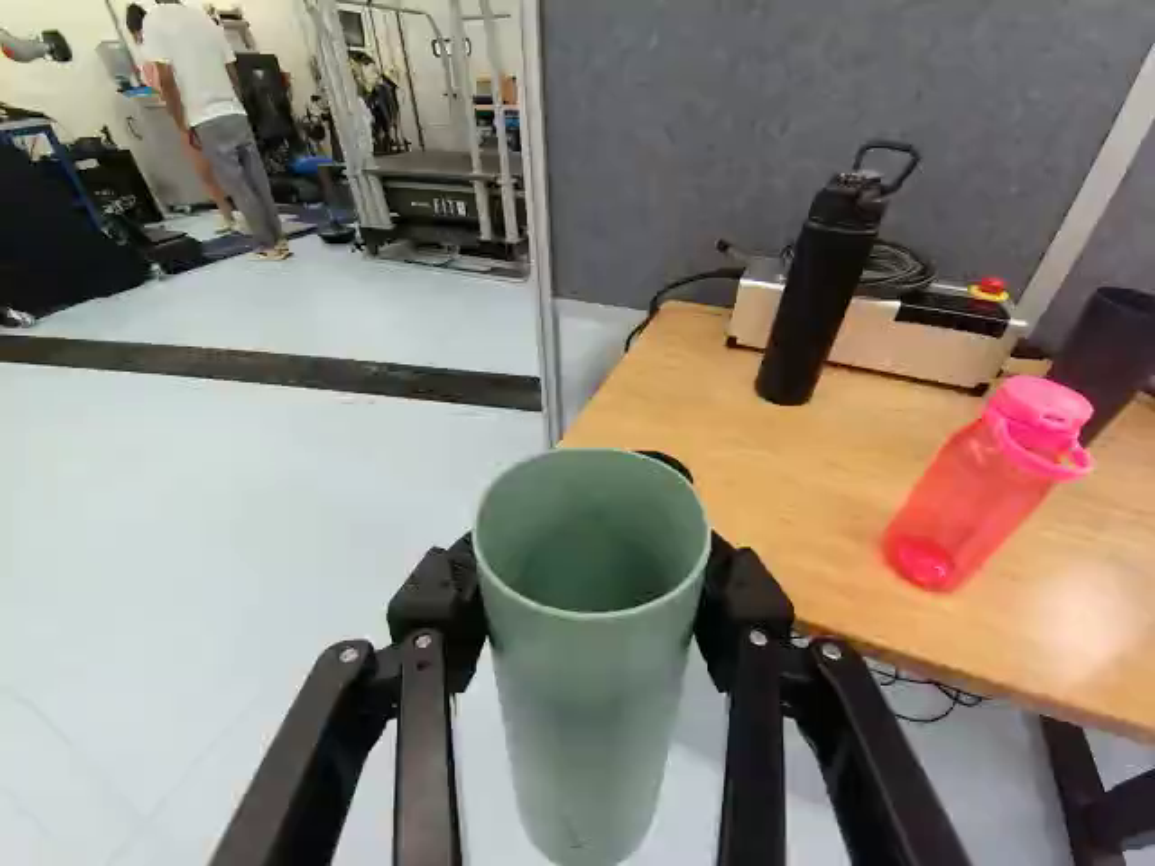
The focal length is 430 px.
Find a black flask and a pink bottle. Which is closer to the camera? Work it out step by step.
Black flask: pixel (840, 230), depth ≈ 42.7 cm
Pink bottle: pixel (1000, 464), depth ≈ 26.8 cm
Comparison: 26.8 < 42.7
Closer: pink bottle
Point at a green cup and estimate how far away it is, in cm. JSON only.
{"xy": [591, 540], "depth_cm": 18.4}
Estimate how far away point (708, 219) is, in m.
0.765
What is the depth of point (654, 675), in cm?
12.6
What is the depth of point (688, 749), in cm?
83.0
